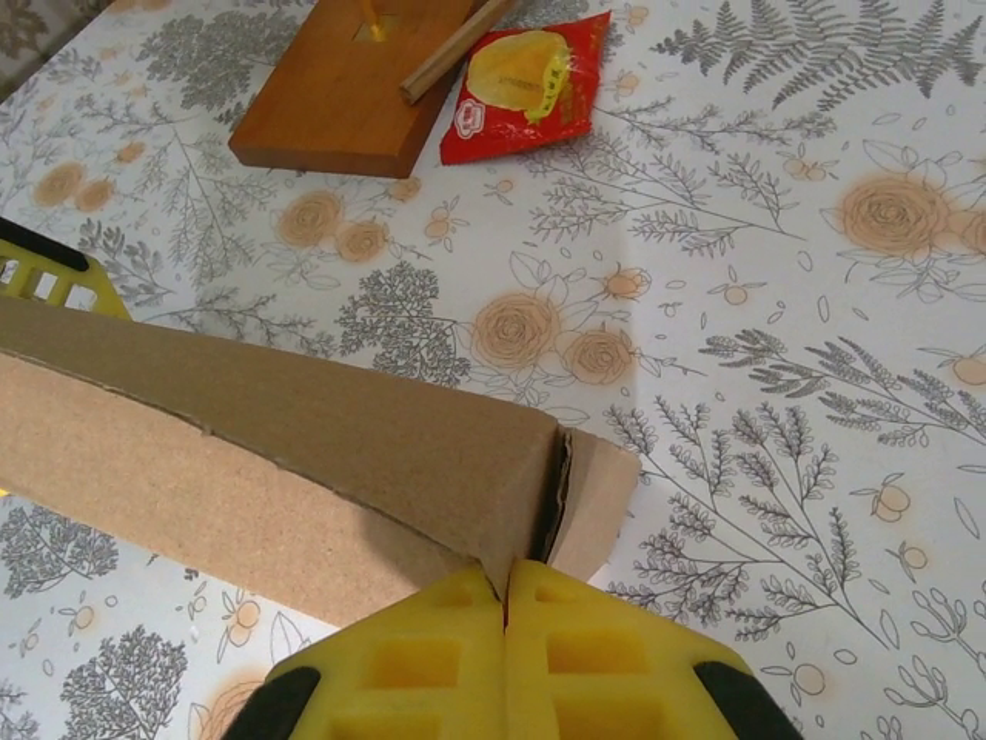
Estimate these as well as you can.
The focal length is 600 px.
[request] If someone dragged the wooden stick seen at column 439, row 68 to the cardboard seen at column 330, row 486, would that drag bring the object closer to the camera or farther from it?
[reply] closer
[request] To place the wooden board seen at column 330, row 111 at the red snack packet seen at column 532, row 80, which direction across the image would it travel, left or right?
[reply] right
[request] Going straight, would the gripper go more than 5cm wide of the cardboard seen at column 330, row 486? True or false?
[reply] False.
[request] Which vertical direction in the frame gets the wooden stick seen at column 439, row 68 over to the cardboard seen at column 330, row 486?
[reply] down
